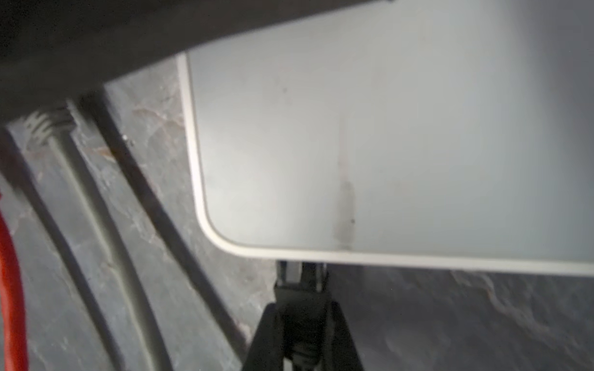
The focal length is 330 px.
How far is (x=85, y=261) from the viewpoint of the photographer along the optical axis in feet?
0.406

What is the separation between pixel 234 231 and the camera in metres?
0.078

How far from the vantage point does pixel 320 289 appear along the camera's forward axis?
0.094m

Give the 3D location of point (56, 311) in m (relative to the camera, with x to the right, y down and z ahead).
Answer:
(-0.093, 0.044, 0.135)

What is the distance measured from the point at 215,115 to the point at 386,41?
0.127 feet

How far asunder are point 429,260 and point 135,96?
0.300ft

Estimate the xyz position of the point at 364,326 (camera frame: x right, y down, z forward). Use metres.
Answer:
(0.020, 0.037, 0.102)

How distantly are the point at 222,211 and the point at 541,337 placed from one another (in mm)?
87

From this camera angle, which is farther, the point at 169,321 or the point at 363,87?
the point at 169,321

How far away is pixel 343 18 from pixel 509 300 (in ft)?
0.261

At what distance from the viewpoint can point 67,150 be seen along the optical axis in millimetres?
95

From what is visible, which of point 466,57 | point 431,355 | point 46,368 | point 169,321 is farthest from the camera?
point 46,368

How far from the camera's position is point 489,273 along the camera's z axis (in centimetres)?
8.9

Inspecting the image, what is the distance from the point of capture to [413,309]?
0.097 metres

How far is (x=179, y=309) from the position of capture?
0.118 meters

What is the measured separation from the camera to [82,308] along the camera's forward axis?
0.428 feet

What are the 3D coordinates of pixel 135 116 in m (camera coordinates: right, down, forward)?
(-0.051, -0.021, 0.101)

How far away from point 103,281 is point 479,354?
123 mm

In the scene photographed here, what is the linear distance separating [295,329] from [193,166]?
0.048 m

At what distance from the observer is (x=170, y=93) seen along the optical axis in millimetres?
95

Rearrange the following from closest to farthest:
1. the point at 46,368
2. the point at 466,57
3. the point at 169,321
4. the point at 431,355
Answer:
the point at 466,57, the point at 431,355, the point at 169,321, the point at 46,368

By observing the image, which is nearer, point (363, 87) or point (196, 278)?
point (363, 87)

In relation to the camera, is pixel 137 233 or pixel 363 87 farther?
pixel 137 233
